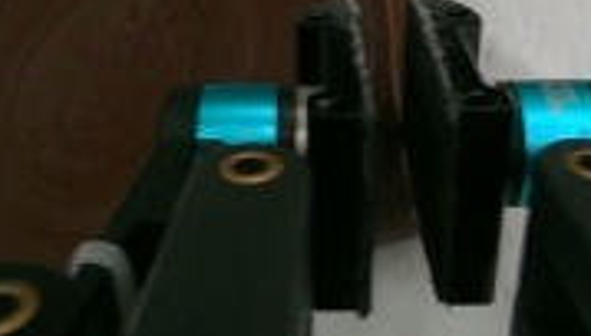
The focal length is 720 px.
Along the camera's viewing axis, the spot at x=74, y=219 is 15.8 cm out.
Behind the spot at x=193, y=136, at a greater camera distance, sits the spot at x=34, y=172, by 7.7 cm.
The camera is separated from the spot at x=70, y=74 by 17.0 cm.
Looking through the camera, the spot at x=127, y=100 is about 16.2 cm away.
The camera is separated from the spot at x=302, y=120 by 9.0 cm.
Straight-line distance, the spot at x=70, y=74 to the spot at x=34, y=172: 2.4 cm.
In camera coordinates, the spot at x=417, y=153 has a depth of 10.2 cm.
